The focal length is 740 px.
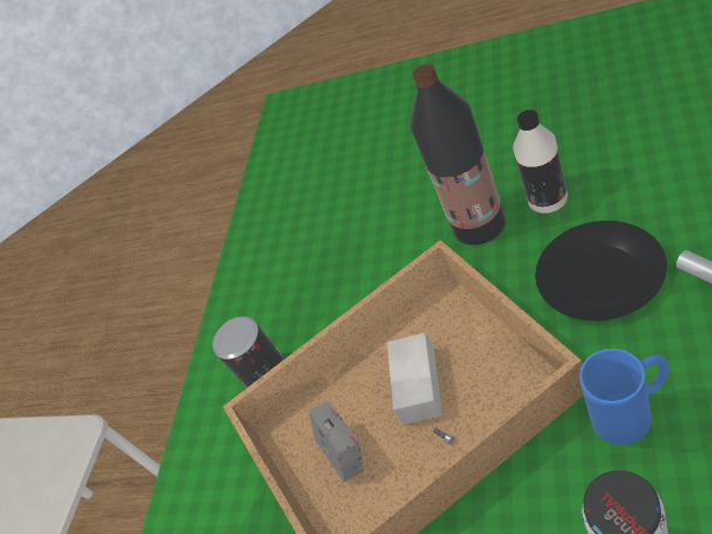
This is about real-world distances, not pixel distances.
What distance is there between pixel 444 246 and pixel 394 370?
20.5 cm

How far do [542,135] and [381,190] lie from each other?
0.35 metres

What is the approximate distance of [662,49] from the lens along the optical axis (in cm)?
129.9

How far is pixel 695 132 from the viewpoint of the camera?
1.15 m

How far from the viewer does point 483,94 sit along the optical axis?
55.18 inches

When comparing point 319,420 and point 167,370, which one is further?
point 167,370

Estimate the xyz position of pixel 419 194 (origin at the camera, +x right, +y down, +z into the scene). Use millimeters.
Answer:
(112, -128, 1294)

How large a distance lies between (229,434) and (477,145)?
56.5 centimetres

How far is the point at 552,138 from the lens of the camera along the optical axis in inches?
42.42

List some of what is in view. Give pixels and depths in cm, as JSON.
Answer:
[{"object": "jar", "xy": [627, 522], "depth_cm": 69.6}, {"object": "box", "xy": [336, 440], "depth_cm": 95.6}, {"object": "block", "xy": [414, 379], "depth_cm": 99.8}]

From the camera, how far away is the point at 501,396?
38.77 inches

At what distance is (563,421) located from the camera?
93.4cm

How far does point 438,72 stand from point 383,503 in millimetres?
897

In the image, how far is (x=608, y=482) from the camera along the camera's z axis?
726 mm

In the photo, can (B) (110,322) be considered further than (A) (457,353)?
Yes

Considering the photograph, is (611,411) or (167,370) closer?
(611,411)

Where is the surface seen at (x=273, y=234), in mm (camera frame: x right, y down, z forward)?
(-152, -60, 1369)

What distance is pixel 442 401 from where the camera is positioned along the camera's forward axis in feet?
3.33
